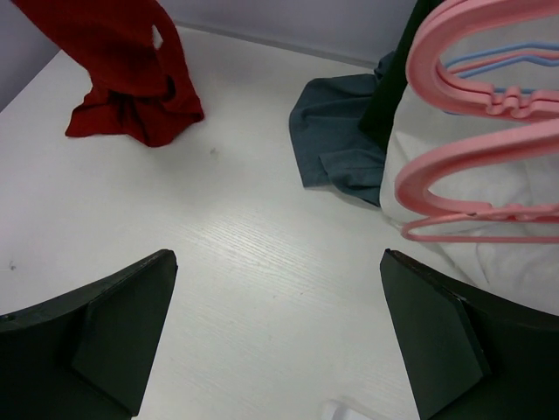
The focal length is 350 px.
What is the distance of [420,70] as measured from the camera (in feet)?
0.63

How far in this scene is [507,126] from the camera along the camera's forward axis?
1.178ft

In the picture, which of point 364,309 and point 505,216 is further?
point 364,309

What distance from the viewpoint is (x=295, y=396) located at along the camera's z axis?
0.40 metres

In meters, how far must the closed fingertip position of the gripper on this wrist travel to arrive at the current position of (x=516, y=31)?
0.31

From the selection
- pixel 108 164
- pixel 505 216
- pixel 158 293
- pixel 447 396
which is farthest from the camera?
pixel 108 164

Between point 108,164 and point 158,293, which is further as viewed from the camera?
point 108,164

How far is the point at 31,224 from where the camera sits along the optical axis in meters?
0.56

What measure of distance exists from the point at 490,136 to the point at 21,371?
154mm

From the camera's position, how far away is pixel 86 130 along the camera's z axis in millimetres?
627

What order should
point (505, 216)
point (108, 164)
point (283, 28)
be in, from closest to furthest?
point (505, 216) → point (108, 164) → point (283, 28)

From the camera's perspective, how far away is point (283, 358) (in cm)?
41.5

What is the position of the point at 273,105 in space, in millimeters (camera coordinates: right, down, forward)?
(-5, -179, 597)

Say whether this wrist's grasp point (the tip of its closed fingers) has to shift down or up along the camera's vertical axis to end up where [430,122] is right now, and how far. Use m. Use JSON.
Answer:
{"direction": "up", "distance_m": 0.121}

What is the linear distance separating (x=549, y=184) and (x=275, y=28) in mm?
521

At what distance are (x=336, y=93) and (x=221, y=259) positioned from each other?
334mm

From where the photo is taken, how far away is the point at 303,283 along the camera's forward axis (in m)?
0.45

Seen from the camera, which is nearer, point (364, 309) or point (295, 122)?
point (364, 309)

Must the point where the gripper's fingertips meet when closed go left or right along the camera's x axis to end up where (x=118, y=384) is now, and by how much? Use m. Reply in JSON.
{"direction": "left", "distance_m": 0.045}

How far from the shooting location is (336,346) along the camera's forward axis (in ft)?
1.36

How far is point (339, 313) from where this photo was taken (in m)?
0.43

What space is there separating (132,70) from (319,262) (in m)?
0.37

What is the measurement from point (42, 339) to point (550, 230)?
493 millimetres

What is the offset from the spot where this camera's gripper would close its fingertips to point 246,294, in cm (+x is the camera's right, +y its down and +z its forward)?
(-3.9, 9.3, 30.8)

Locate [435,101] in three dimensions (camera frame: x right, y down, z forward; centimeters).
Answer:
(9.8, -6.5, 21.0)

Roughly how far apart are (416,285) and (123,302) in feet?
0.30

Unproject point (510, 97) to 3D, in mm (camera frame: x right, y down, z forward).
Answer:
(139, -66, 202)
